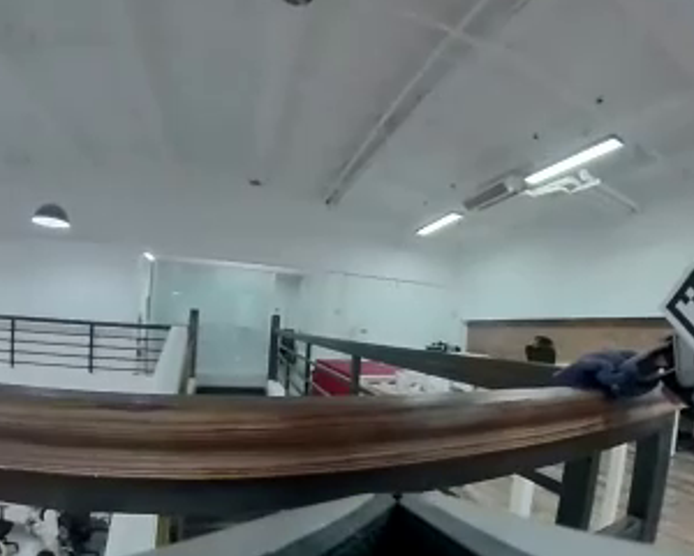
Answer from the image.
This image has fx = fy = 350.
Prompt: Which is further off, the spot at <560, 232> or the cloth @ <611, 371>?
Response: the spot at <560, 232>

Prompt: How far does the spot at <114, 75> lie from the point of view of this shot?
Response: 3.52 m

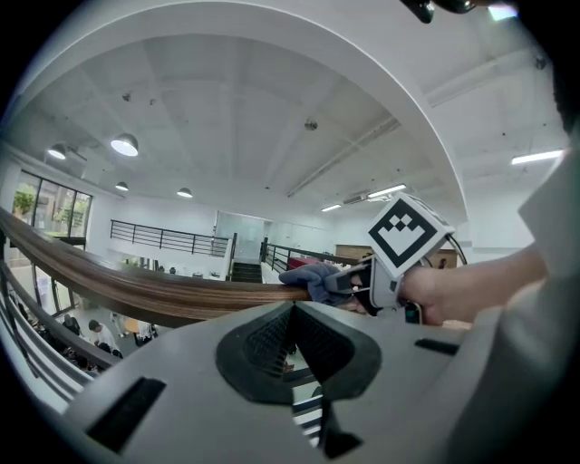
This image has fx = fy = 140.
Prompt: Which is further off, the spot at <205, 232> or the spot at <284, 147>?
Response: the spot at <205, 232>

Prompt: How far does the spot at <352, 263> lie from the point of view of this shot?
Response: 1.53 m

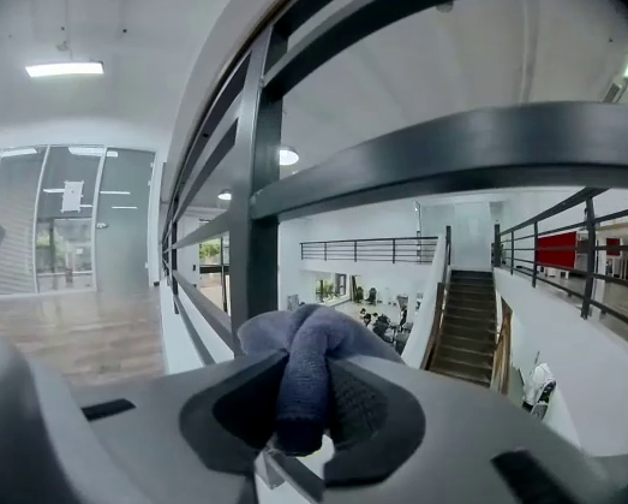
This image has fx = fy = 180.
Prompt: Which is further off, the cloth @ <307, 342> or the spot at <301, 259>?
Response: the spot at <301, 259>

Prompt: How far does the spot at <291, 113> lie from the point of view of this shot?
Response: 3.67 m

